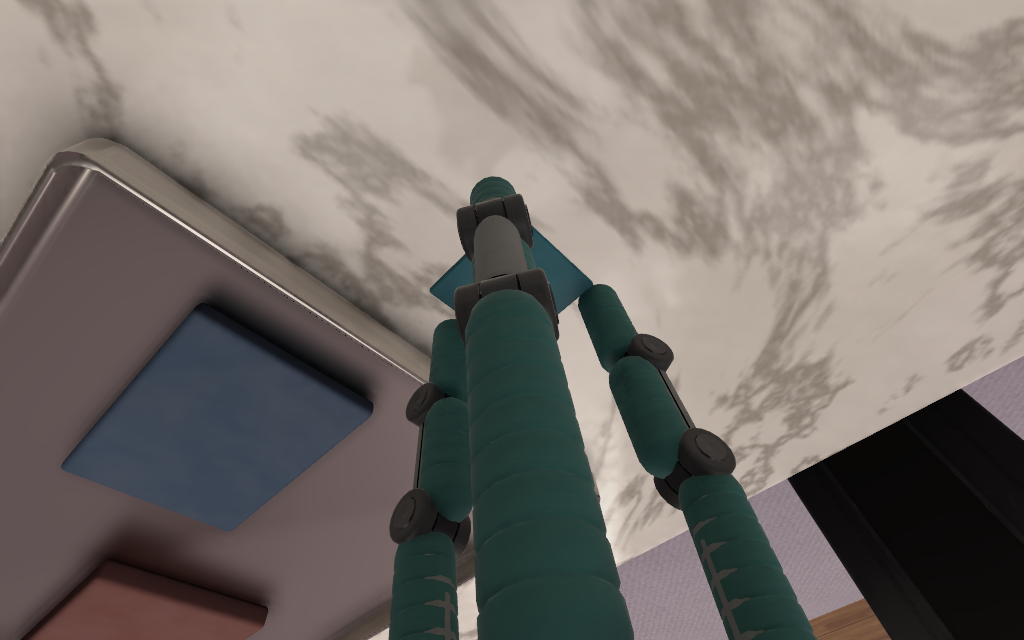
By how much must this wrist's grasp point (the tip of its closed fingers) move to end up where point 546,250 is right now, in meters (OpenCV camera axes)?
(0.010, -0.018, 0.002)

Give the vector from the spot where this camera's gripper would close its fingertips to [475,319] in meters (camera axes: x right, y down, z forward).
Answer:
(-0.009, 0.007, -0.093)

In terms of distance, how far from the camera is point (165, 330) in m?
0.305

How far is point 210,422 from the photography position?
33.4 cm

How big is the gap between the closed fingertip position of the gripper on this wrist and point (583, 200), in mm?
135

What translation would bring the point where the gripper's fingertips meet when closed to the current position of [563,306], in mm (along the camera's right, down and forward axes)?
(18, 2, 17)

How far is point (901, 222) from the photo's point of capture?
317mm

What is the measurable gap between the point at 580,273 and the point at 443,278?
52mm

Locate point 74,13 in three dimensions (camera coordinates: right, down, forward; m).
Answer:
(-0.193, -0.135, 0.216)

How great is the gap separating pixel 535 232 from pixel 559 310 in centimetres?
3.6

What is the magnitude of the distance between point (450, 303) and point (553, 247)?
1.76 inches

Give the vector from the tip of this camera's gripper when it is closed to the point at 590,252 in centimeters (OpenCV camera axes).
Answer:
(4.7, -3.5, 13.3)

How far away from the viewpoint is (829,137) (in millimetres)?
279

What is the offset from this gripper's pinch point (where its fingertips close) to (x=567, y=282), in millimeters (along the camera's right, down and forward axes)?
(19, -7, 10)

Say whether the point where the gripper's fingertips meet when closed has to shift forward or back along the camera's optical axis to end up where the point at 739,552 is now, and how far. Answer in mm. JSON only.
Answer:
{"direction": "back", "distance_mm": 72}

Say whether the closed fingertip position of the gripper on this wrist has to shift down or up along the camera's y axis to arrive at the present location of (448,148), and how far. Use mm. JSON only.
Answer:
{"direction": "up", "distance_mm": 85}

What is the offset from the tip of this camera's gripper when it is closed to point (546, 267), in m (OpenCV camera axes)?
(0.011, -0.012, 0.006)

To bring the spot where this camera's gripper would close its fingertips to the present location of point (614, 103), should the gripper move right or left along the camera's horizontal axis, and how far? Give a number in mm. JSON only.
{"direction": "right", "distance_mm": 52}

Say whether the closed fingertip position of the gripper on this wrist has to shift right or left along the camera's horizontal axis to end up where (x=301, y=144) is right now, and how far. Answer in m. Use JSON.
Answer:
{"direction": "left", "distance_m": 0.113}

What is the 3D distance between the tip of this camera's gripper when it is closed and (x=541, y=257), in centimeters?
1.8
